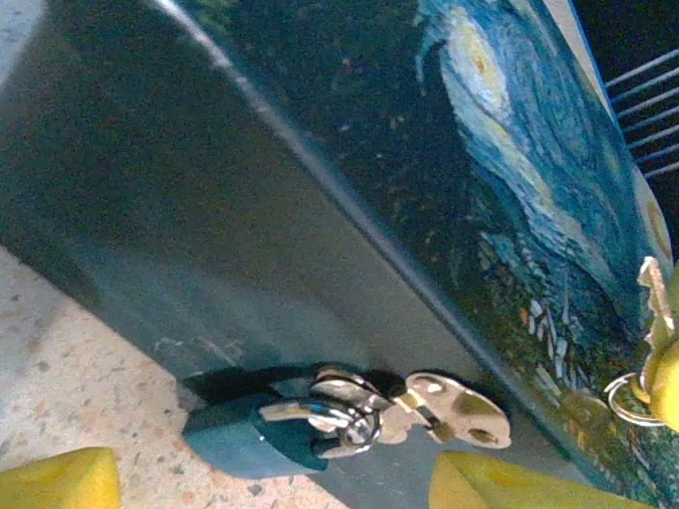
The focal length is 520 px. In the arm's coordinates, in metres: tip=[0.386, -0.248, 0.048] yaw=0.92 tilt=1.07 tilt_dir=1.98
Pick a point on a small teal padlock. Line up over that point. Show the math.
Small teal padlock: at (247, 431)
Where the gripper would land: (171, 482)
Error right in the image ~ 0.003 m
Error up in the image ~ 0.010 m
Image right, in the arm's axes = (cos(yaw), sin(yaw)) = (cos(0.92), sin(0.92)) = (0.606, 0.796)
Image up, in the arm's axes = (-sin(yaw), cos(yaw)) = (-0.796, 0.606)
Move = error right * image right + error up * image up = 0.003 * (0.606, 0.796) + 0.010 * (-0.796, 0.606) = (-0.006, 0.008) m
Target = tip + move = (0.386, -0.248) + (-0.006, 0.008) = (0.380, -0.240) m
Length of the move = sqrt((-0.006)**2 + 0.008**2) = 0.010 m
Lined up already (within 0.02 m)? 0.010 < 0.02, so yes
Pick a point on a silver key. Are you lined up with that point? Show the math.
Silver key: at (448, 411)
Where the gripper would land: (171, 482)
Error right in the image ~ 0.014 m
Error up in the image ~ 0.010 m
Image right, in the arm's axes = (cos(yaw), sin(yaw)) = (cos(0.92), sin(0.92)) = (0.606, 0.796)
Image up, in the arm's axes = (-sin(yaw), cos(yaw)) = (-0.796, 0.606)
Move = error right * image right + error up * image up = 0.014 * (0.606, 0.796) + 0.010 * (-0.796, 0.606) = (0.001, 0.017) m
Target = tip + move = (0.386, -0.248) + (0.001, 0.017) = (0.387, -0.231) m
Length of the move = sqrt(0.001**2 + 0.017**2) = 0.017 m
Lined up (within 0.02 m)? 0.017 < 0.02, so yes
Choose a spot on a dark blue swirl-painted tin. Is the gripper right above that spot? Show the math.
Dark blue swirl-painted tin: at (307, 165)
Where the gripper would land: (171, 482)
Error right in the image ~ -0.028 m, ignoring height (the point only appears right of the landing spot because of the viewpoint)
Error up in the image ~ 0.034 m
Image right, in the arm's axes = (cos(yaw), sin(yaw)) = (cos(0.92), sin(0.92)) = (0.606, 0.796)
Image up, in the arm's axes = (-sin(yaw), cos(yaw)) = (-0.796, 0.606)
Move = error right * image right + error up * image up = -0.028 * (0.606, 0.796) + 0.034 * (-0.796, 0.606) = (-0.044, -0.002) m
Target = tip + move = (0.386, -0.248) + (-0.044, -0.002) = (0.342, -0.250) m
Length of the move = sqrt((-0.044)**2 + (-0.002)**2) = 0.044 m
Lined up (within 0.02 m)? 0.044 >= 0.02, so no
